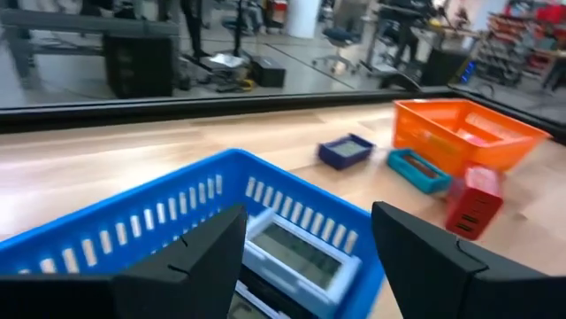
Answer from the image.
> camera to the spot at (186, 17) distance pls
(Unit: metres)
3.04 metres
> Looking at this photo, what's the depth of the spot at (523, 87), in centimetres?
430 centimetres
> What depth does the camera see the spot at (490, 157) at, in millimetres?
298 millimetres
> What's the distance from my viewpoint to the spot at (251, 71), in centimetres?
347 centimetres
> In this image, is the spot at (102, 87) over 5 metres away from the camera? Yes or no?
no
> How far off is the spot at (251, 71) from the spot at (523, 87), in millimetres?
4098 millimetres
